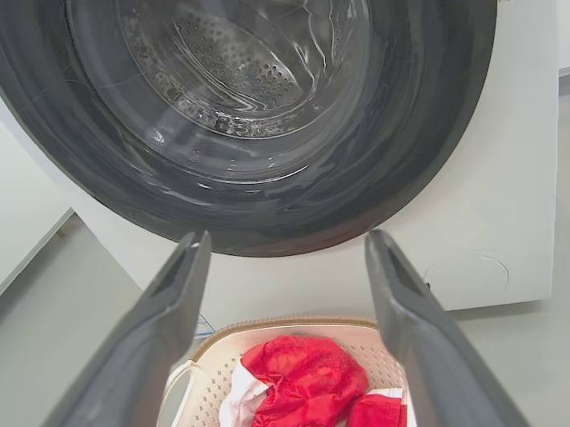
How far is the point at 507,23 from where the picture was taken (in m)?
0.359

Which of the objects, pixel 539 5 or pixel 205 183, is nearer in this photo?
pixel 539 5

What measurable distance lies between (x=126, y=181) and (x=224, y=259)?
0.561 ft

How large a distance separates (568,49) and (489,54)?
0.785 metres

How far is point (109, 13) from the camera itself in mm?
428

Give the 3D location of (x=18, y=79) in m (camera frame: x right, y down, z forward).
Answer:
(-0.291, -0.146, 0.442)

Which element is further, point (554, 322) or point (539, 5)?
point (554, 322)

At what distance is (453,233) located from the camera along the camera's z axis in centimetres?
50.1

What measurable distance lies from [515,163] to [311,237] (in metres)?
0.251

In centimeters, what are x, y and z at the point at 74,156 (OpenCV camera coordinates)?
(-25.6, -6.9, 49.0)

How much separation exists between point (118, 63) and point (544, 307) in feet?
2.197

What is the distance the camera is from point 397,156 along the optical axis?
16.63 inches

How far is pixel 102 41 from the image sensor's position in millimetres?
444

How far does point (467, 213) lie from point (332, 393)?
278mm

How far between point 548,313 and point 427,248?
9.14 inches

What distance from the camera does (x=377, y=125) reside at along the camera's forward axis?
16.55 inches

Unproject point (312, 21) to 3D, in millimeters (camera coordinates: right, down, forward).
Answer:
(28, -197, 413)

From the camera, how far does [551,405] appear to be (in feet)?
1.505

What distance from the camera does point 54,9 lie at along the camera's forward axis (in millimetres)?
409

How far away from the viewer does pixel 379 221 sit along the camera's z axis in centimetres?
46.9

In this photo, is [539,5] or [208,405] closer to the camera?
[539,5]
